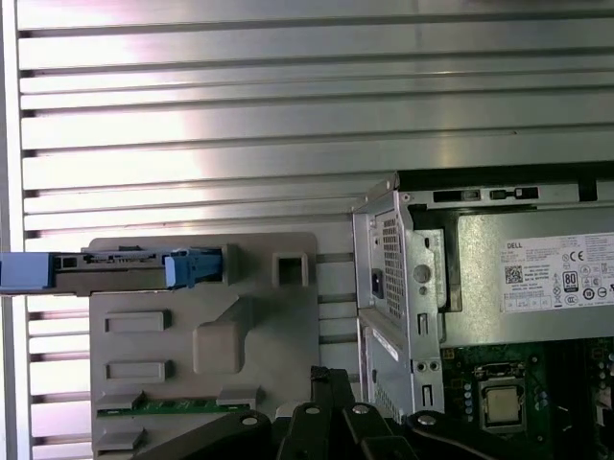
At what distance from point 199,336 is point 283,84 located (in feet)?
0.862

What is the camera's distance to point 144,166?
0.371 m

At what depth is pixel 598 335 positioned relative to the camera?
21.9 centimetres

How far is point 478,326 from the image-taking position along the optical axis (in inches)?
8.52

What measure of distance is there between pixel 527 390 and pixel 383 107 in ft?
1.002

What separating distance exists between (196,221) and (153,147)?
0.086 m

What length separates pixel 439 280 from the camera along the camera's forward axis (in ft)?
0.670

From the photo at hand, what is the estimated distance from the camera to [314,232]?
1.227 feet

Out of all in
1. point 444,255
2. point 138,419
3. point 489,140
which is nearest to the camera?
point 444,255

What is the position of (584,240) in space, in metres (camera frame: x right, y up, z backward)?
(0.163, -0.003, -0.220)

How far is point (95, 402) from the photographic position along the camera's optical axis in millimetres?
334

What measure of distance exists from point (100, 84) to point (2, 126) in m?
0.104

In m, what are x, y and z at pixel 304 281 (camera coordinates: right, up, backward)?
(-0.002, -0.040, -0.327)

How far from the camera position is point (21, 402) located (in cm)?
36.0

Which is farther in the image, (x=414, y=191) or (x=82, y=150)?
(x=82, y=150)

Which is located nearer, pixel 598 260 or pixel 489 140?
pixel 598 260

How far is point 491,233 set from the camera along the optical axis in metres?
0.218

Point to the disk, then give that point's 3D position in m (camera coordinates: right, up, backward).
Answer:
(115, 269), at (-0.109, -0.020, -0.215)
